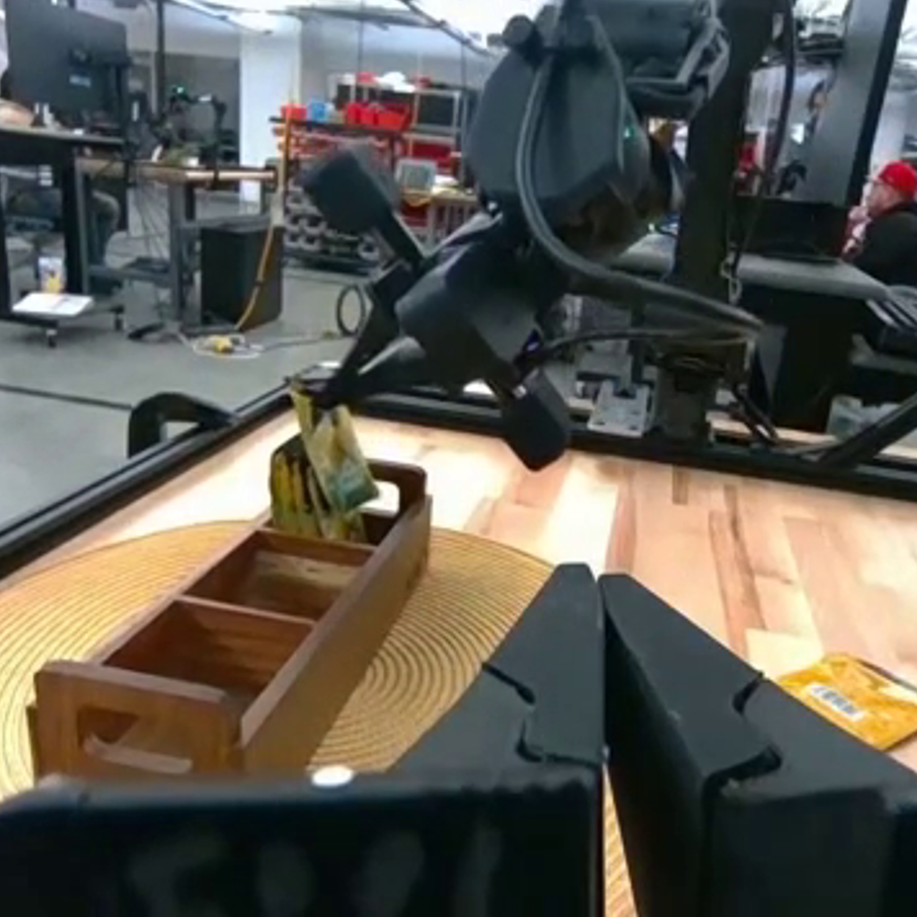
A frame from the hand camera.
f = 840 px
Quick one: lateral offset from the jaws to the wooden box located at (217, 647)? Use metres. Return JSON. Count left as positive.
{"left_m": 0.145}
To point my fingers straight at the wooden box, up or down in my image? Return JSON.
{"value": "down"}
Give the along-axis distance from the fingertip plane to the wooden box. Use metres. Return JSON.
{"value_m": 0.211}
